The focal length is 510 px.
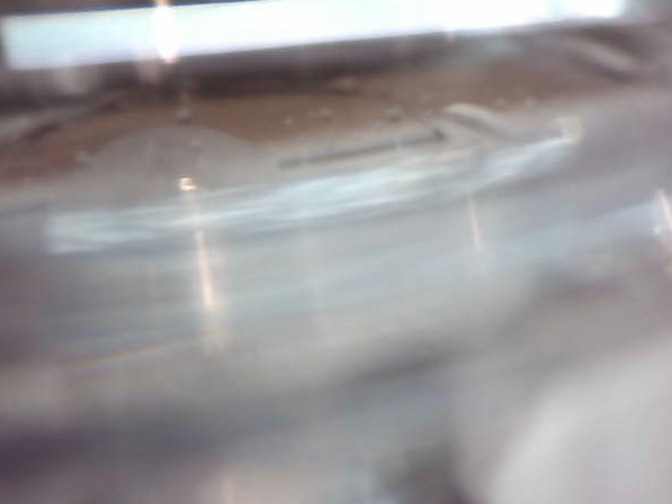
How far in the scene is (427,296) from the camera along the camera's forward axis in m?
0.18

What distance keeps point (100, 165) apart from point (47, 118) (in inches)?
1.90

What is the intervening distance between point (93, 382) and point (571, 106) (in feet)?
0.92

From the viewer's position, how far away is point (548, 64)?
0.32m

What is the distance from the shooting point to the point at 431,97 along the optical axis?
0.943 ft

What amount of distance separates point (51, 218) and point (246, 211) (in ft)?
0.25

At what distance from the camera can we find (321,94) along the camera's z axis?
0.924ft

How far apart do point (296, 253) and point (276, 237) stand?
1.2cm

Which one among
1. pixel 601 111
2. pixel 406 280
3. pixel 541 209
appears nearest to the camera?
pixel 406 280

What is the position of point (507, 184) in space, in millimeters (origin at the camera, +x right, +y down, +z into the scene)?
(78, -31, 232)

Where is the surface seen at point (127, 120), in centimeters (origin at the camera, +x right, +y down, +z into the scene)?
(-10.3, -6.5, 25.2)

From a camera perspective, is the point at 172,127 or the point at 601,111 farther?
the point at 601,111

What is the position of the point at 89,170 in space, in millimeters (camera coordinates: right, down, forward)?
(-108, -36, 224)

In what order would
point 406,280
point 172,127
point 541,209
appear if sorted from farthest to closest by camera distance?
1. point 172,127
2. point 541,209
3. point 406,280

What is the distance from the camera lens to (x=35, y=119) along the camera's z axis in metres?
0.25

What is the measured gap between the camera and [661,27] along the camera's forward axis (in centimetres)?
34.3

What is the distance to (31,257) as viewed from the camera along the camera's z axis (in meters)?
0.18

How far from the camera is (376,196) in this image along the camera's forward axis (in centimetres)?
22.3

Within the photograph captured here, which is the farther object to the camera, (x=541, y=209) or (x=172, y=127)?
(x=172, y=127)

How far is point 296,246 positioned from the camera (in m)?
0.20

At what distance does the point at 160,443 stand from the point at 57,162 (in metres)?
0.15

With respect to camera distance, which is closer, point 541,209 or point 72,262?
point 72,262

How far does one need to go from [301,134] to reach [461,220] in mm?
94
